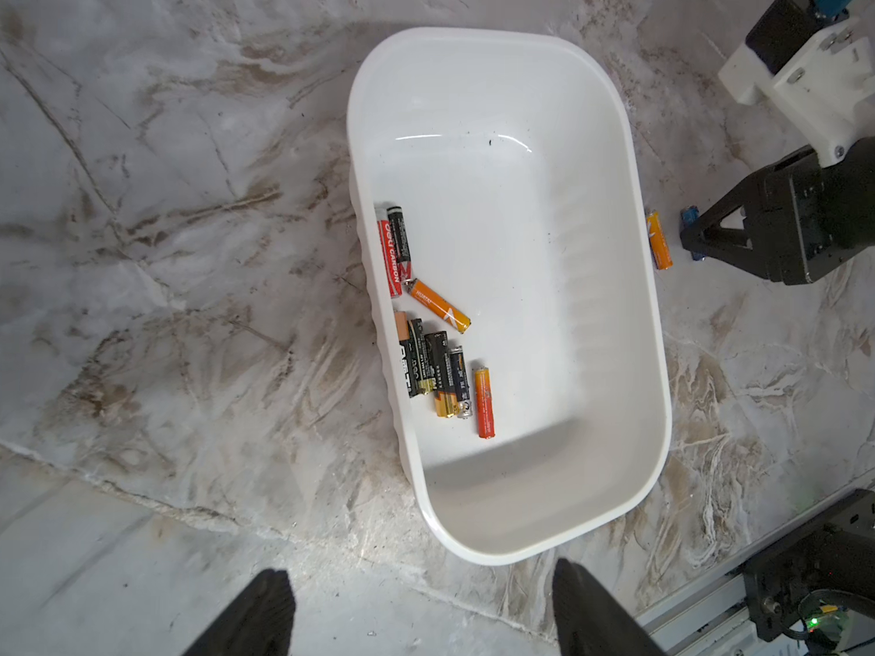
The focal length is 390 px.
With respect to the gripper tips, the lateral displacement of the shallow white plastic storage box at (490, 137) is 4.4 cm right.
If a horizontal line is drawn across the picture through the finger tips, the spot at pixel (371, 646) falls below it.
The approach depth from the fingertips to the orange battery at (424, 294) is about 17.2 cm.
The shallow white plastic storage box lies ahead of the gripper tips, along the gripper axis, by 23.3 cm.
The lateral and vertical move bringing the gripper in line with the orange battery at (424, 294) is 0.0 cm right and 1.4 cm up.
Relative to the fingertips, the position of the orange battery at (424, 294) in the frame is higher.
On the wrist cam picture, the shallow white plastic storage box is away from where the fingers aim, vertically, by 9.6 cm up.
